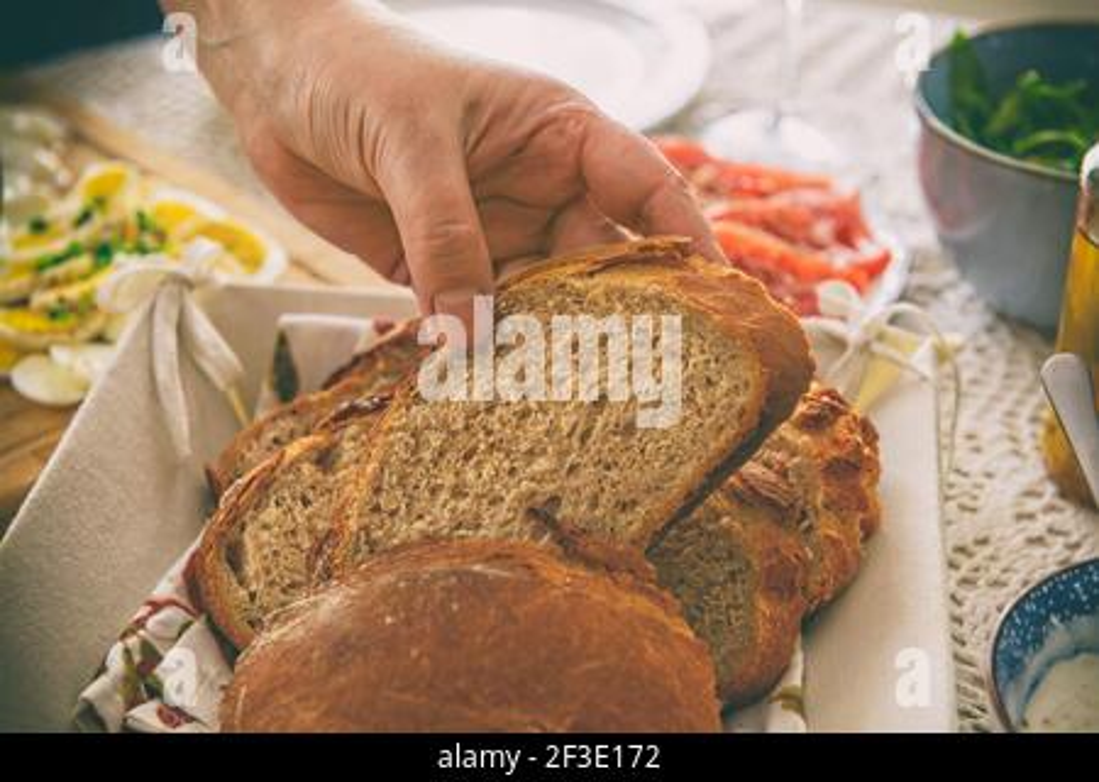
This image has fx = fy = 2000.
Q1. From where this photo was taken, how far away is the whole grain bread seen at (475, 648)?
(a) 0.555 meters
(b) 0.289 meters
A1. a

